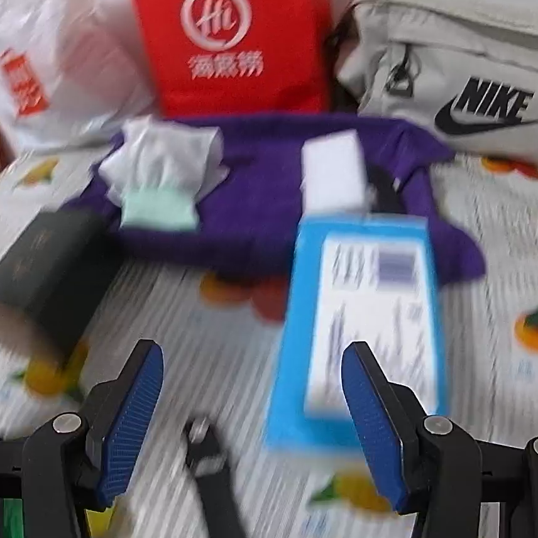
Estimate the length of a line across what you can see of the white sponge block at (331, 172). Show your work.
True size ≈ 5.4 cm
Edge pixels: (302, 174), (366, 171)
Size in the image = √((366 - 302)² + (174 - 171)²) = 64 px
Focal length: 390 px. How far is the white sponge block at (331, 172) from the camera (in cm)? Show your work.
Distance from the camera = focal length × true size / size in the image = 390 × 5.4 / 64 = 32.9 cm
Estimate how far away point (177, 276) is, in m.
0.317
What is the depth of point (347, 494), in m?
0.180
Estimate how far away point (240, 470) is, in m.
0.199
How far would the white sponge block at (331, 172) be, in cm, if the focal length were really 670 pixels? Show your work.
Distance from the camera = focal length × true size / size in the image = 670 × 5.4 / 64 = 56.5 cm
